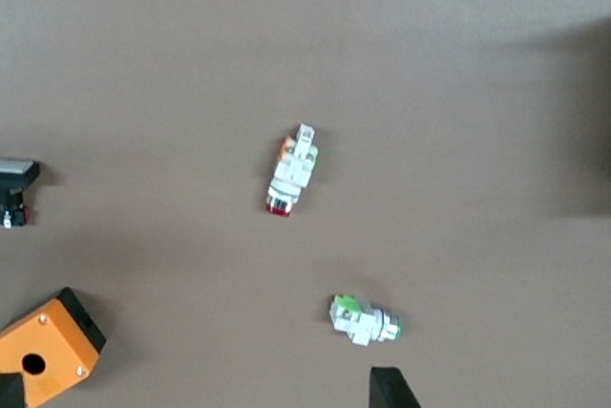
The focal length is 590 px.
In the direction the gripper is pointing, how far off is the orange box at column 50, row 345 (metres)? Roughly 0.337 metres.
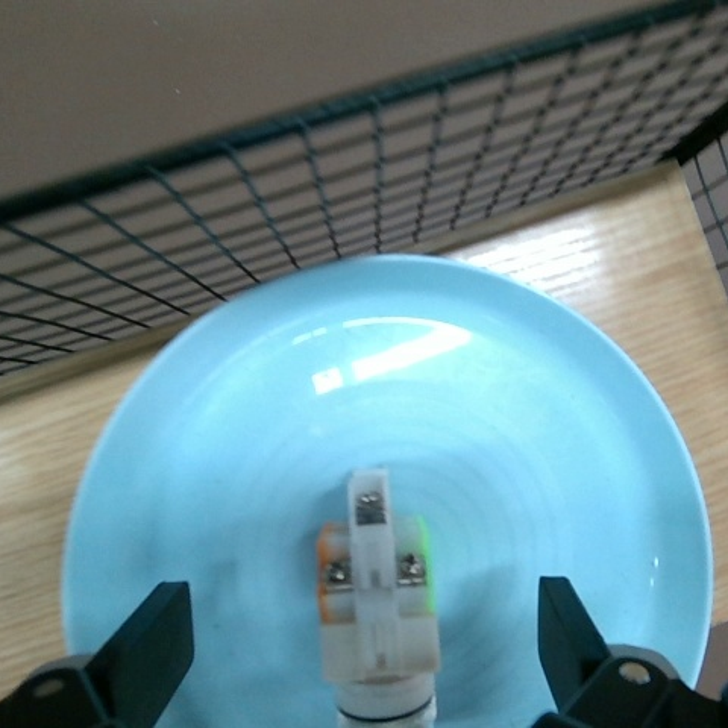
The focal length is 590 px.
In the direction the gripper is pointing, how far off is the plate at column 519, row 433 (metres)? Roughly 0.028 metres.
